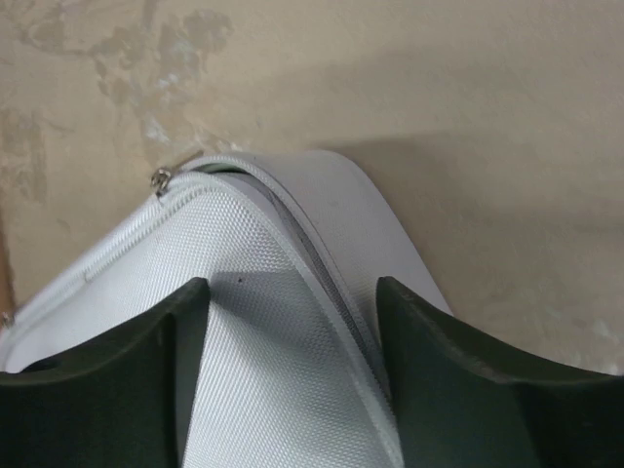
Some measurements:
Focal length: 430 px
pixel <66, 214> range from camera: 34.9 cm.
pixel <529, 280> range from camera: 18.5 cm.
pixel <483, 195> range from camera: 18.8 cm.
